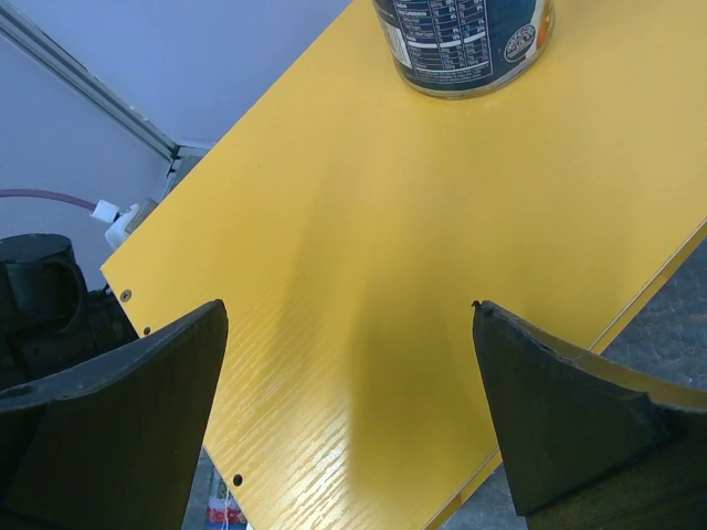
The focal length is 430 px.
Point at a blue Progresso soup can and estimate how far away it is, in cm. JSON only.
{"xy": [457, 49], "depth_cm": 19.2}
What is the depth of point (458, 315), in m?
0.18
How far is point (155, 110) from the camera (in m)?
0.76
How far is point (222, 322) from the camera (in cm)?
14.7
